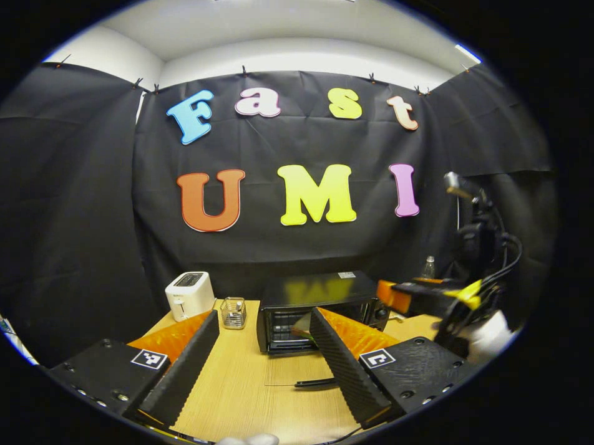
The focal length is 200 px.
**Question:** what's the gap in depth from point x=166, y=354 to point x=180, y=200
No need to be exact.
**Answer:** About 29 in

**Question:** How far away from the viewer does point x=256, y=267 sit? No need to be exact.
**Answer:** About 32 in

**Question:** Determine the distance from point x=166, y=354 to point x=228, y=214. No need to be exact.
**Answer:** About 32 in

